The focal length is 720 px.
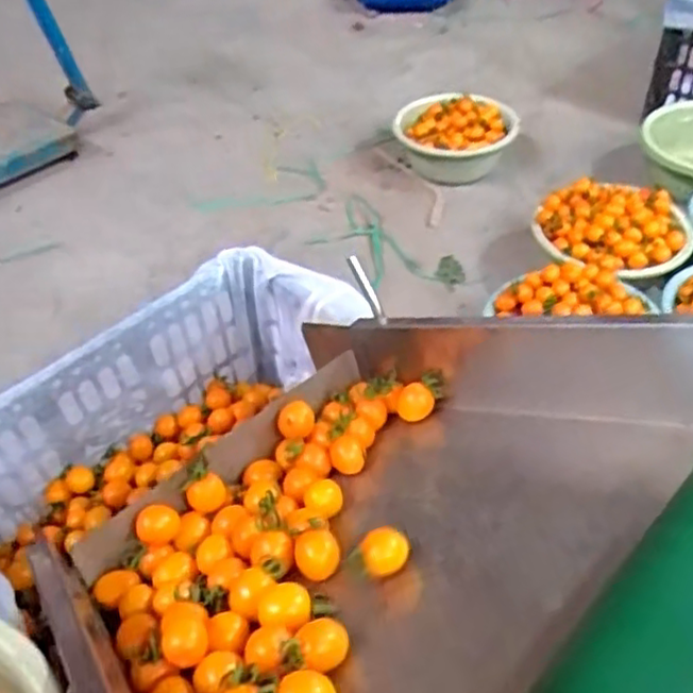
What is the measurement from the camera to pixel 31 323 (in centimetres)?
138.6

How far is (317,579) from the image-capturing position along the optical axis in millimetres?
481

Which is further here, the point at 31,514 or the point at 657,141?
the point at 657,141

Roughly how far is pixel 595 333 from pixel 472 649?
0.230m

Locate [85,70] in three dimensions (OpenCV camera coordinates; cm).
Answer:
(-70.2, -74.3, 195.1)

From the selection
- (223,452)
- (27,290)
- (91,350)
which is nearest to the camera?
(223,452)

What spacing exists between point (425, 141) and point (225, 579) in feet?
4.089

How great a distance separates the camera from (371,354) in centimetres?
66.7

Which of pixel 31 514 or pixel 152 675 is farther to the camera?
pixel 31 514

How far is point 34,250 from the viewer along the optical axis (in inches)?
57.60

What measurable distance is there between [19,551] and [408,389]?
0.490 m

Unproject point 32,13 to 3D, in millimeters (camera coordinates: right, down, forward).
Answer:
(-706, -749, 1631)

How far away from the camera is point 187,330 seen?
902mm

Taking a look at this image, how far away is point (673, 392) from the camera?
488 mm

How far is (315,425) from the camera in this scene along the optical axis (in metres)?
0.607

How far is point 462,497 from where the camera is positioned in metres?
0.507

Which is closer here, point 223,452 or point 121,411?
point 223,452

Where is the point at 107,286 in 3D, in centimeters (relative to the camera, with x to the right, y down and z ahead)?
(-45.1, -11.3, 136.6)

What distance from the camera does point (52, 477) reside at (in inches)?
33.21

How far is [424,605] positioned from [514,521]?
8.5 centimetres

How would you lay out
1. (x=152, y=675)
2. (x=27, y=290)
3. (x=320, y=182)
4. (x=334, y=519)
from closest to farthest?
(x=152, y=675) → (x=334, y=519) → (x=27, y=290) → (x=320, y=182)

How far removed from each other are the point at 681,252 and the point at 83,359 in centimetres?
92.1

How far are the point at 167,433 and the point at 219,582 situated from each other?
0.473m
